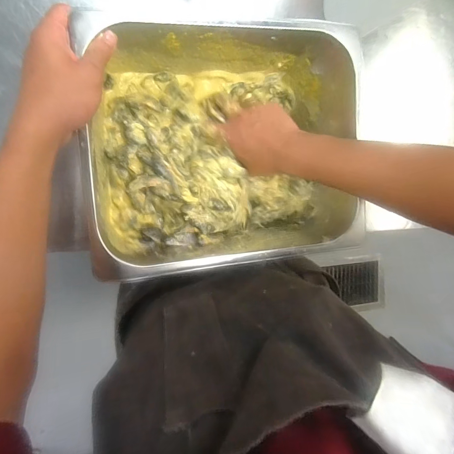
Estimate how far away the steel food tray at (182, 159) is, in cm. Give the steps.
Edges: (85, 133), (356, 133)
True size ≈ 34.4 cm
Size in pixels = 356 − 85 = 271 px
Focal length ≈ 310 px
Distance = focal length × true size ÷ size in pixels = 310 × 34.4 ÷ 271 = 39.4 cm
